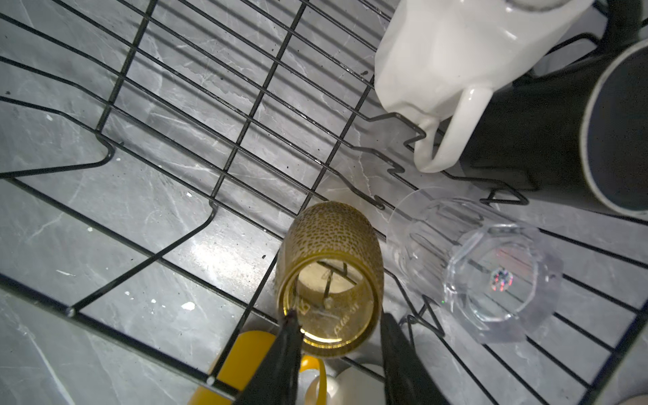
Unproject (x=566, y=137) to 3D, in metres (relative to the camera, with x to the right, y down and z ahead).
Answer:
(0.112, -0.027, 0.112)

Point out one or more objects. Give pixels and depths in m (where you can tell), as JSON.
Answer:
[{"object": "clear ribbed glass", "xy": [491, 273]}, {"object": "black wire dish rack", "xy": [70, 311]}, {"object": "matte black cylindrical mug", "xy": [547, 140], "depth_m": 0.122}, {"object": "olive-amber dimpled drinking glass", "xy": [329, 245]}, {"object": "glossy white ceramic mug", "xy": [456, 52], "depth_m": 0.102}]

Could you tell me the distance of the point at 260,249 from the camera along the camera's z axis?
23.4cm

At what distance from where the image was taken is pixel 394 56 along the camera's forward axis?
0.136 meters

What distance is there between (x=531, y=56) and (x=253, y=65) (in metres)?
0.207

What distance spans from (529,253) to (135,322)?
1.156ft

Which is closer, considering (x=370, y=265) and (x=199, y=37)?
(x=370, y=265)

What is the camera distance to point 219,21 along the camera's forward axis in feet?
0.680

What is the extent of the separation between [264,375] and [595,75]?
0.584 ft

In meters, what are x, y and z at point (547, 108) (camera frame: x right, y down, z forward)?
(0.111, -0.044, 0.121)

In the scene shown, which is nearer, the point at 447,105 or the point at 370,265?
the point at 370,265

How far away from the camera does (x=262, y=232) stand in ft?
0.762

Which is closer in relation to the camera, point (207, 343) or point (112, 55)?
point (112, 55)

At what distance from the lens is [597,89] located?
10.4 cm

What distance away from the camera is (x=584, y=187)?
11.3 centimetres

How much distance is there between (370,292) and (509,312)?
8.6 cm

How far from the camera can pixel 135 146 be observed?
0.218 m

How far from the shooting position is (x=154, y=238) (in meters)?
0.229
